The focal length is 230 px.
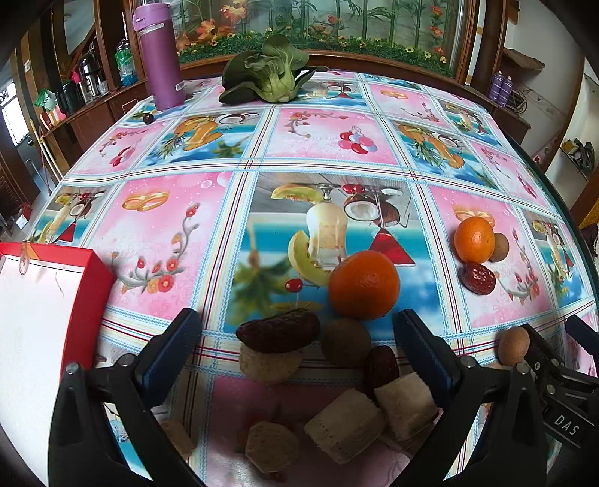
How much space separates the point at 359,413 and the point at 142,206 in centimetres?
20.6

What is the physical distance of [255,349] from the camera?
0.082 meters

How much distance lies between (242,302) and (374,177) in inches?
5.59

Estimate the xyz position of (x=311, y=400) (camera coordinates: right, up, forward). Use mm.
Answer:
(7, -71, 89)

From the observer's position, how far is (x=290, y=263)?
0.433ft

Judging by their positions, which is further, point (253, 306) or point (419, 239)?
point (419, 239)

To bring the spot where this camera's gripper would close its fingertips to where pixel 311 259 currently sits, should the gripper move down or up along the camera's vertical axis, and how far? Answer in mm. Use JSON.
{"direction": "up", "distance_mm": 28}

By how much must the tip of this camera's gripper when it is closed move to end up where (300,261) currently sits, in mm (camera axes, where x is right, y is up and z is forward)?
(2, 27, 2)

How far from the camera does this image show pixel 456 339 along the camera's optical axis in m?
0.102

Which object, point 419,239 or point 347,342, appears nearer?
point 347,342

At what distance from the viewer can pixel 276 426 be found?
3.10 inches

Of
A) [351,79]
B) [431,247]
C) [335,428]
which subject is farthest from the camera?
[351,79]

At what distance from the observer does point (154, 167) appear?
7.63 inches

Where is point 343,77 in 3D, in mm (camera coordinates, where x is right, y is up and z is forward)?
(89, 324, 347)

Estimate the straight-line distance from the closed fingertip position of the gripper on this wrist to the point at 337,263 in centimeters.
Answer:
3.4

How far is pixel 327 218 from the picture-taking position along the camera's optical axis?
151 mm

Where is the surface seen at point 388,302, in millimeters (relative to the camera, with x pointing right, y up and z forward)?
(40, -24, 93)

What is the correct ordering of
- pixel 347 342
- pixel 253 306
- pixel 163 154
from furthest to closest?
pixel 163 154 > pixel 253 306 > pixel 347 342

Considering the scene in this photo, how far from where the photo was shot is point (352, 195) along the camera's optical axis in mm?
164

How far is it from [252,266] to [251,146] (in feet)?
0.436

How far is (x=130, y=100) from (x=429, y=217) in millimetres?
1483

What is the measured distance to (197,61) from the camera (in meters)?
0.802

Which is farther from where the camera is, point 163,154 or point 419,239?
point 163,154

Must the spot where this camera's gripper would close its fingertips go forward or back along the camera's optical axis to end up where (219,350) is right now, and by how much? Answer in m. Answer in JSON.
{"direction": "back", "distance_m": 0.029}

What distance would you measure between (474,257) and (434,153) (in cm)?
15.4

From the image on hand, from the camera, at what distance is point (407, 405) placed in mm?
68

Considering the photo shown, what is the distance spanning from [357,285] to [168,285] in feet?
0.351
